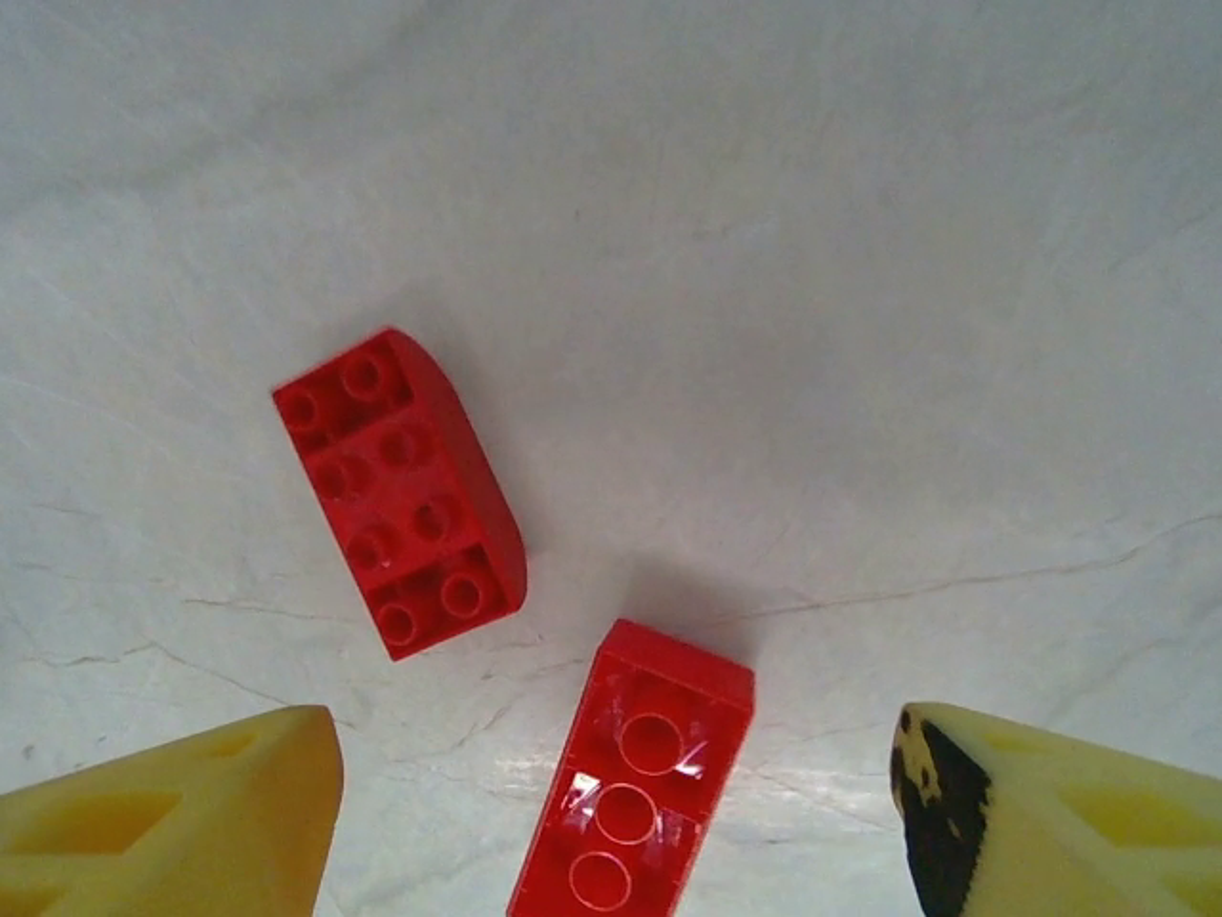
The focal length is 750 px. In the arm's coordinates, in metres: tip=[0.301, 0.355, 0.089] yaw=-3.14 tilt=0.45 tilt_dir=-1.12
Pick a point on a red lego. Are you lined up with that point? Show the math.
Red lego: at (417, 514)
Going straight down, the gripper lands at: (681, 603)
Offset right in the image ~ -0.052 m
Offset up in the image ~ 0.021 m
Image right, in the arm's axes = (cos(yaw), sin(yaw)) = (cos(-3.14), sin(-3.14)) = (-1.000, -0.002)
Image up, in the arm's axes = (-sin(yaw), cos(yaw)) = (0.002, -1.000)
Move = offset right * image right + offset up * image up = -0.052 * (-1.000, -0.002) + 0.021 * (0.002, -1.000) = (0.052, -0.021) m
New position = tip + move = (0.301, 0.355) + (0.052, -0.021) = (0.353, 0.334) m
Length of the move = sqrt(0.052**2 + (-0.021)**2) = 0.056 m
Lined up (within 0.02 m)? 0.056 >= 0.02, so no
